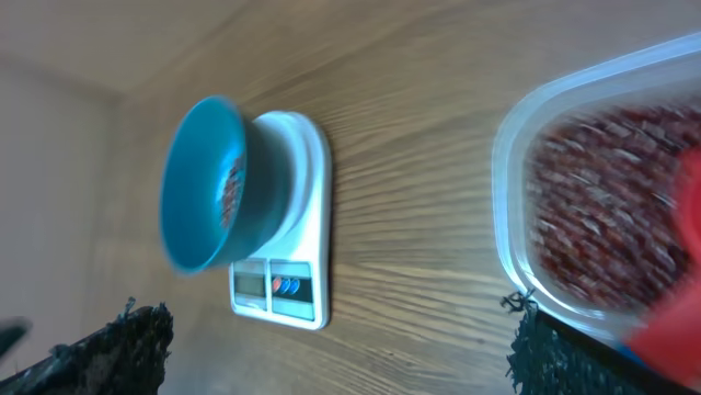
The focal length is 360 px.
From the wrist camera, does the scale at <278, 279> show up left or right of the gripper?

left

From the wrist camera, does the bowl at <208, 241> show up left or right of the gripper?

left

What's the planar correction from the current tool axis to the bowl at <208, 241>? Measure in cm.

To center the bowl at <208, 241> on the tool axis, the gripper moves 15.2 centimeters to the left and 13.3 centimeters down.

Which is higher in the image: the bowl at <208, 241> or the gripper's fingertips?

In the image, the bowl at <208, 241> appears higher than the gripper's fingertips.

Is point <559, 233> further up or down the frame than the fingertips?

In the frame, point <559, 233> appears further up.

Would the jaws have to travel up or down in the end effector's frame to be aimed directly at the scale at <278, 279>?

Move the gripper down.

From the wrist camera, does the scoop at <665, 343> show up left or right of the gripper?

right

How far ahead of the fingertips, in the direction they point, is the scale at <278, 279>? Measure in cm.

22.3 centimeters from the fingertips.

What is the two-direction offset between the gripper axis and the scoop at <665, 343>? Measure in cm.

It's 11.1 centimeters to the right and 2.7 centimeters down.

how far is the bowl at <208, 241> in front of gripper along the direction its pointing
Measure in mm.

The bowl at <208, 241> is 255 millimeters ahead.

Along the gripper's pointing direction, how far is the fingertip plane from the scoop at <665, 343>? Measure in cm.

About 2.0 centimeters, forward only.

